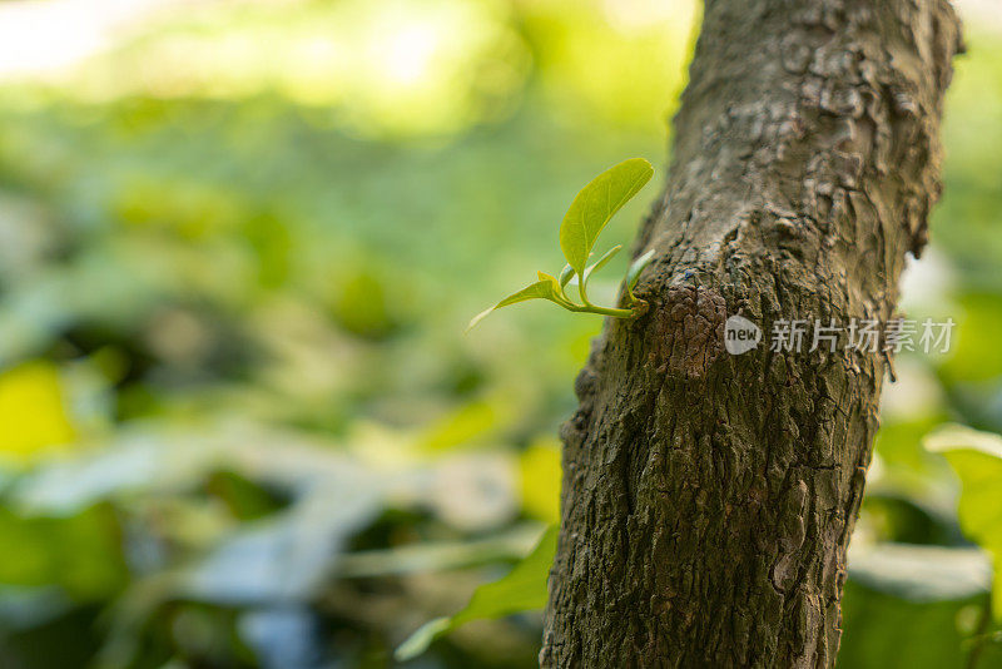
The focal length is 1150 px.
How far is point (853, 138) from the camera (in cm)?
29.2
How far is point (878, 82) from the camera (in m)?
0.30
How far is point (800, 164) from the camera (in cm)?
28.9
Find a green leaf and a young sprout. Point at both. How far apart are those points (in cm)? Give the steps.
Green leaf: pixel (494, 598), depth ≈ 34.5 cm
Young sprout: pixel (584, 243), depth ≈ 26.0 cm
Offset across the image ≈ 10.2 cm
Depth offset = 34.5 - 26.0 = 8.5 cm
Total distance = √(offset across the image² + depth offset²) = √(10.2² + 8.5²) = 13.3 cm
